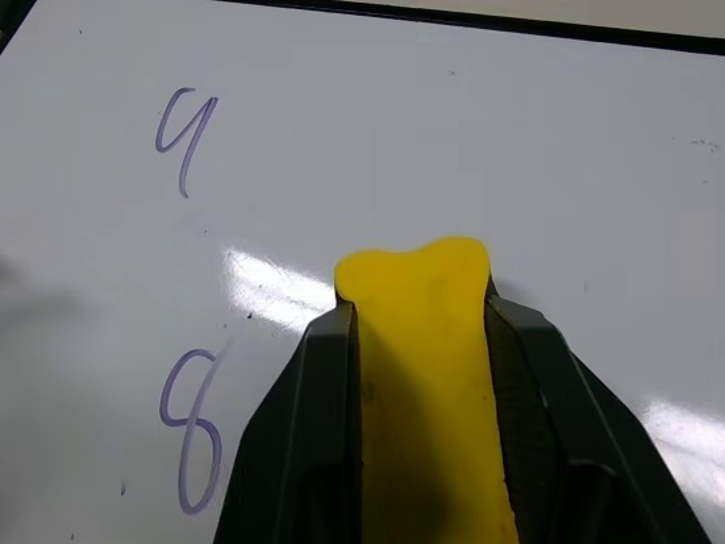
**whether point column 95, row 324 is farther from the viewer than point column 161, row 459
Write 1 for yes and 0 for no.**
1

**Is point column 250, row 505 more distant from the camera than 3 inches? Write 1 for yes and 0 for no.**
0

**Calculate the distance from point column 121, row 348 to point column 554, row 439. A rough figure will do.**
Straight line: 5 inches.

